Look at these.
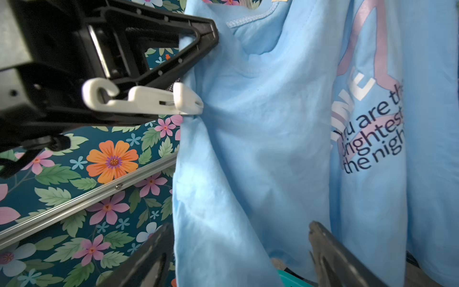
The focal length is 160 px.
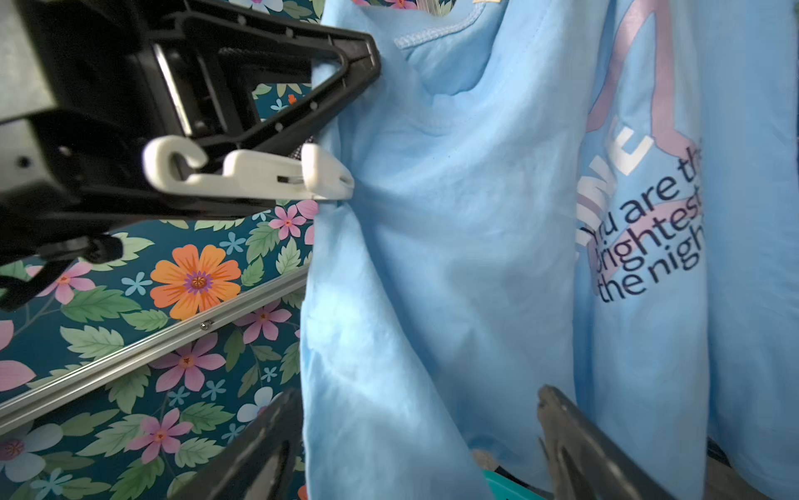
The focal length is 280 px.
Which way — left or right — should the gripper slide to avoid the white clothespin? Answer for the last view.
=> right
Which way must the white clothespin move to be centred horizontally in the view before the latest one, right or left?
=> right
